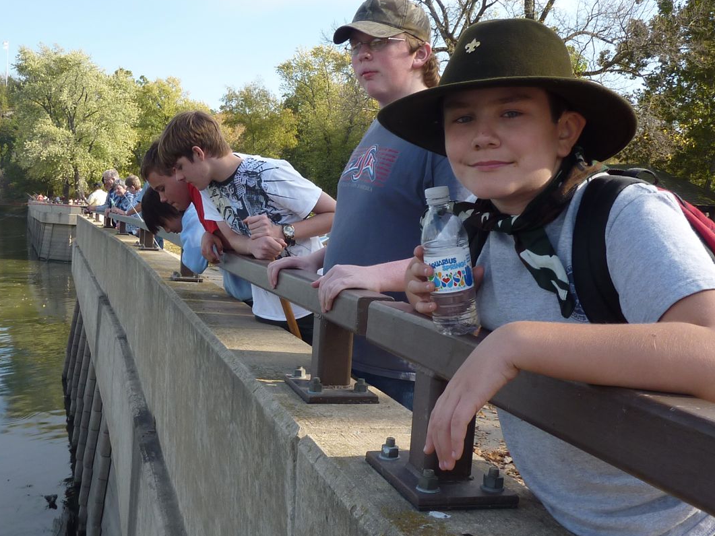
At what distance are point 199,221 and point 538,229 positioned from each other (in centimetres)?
354

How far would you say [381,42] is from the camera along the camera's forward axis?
3303 millimetres

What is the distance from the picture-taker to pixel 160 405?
5.37 meters

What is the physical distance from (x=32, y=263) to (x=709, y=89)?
3568 centimetres

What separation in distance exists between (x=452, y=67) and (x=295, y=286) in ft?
3.82

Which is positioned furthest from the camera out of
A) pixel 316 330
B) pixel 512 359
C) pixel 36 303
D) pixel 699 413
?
pixel 36 303

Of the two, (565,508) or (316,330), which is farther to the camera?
(316,330)

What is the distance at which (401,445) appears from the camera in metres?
2.23

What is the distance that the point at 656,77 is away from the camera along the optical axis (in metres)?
35.3

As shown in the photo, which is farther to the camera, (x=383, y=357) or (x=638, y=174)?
(x=383, y=357)

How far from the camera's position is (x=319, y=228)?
4356mm

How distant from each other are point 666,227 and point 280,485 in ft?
4.45

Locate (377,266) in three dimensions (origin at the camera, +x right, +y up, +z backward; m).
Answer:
(0.06, 0.00, -2.48)

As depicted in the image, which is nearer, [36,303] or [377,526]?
[377,526]

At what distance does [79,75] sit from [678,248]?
78.4 m

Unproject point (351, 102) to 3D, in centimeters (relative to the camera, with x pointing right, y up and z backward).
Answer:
(-30, 784, -4005)

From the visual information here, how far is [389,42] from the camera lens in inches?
130

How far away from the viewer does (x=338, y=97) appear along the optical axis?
200 feet

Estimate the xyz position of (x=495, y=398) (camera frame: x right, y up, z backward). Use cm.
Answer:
(25, -24, -157)

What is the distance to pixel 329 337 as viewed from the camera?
2627 millimetres

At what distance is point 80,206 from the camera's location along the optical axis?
5111 cm

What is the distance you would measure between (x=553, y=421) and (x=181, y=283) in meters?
4.85

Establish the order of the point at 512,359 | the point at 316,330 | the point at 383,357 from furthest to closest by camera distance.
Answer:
1. the point at 383,357
2. the point at 316,330
3. the point at 512,359
